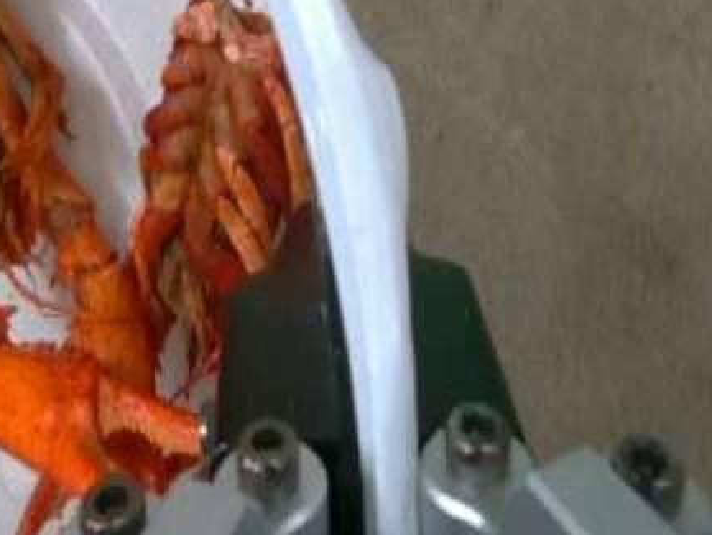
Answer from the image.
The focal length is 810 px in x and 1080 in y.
measured depth of the surface at (485, 423) ... 9.9 cm
point-to-point distance the surface at (655, 200)–the surface at (137, 242) ... 60.2 cm
3D distance between the surface at (63, 382) and the surface at (485, 423) ... 9.6 cm
the surface at (250, 38) depth ... 16.2 cm
depth to the surface at (655, 200) ... 69.3 cm
the surface at (137, 242) camera distance ... 16.7 cm
camera range to the surface at (63, 382) ... 16.0 cm
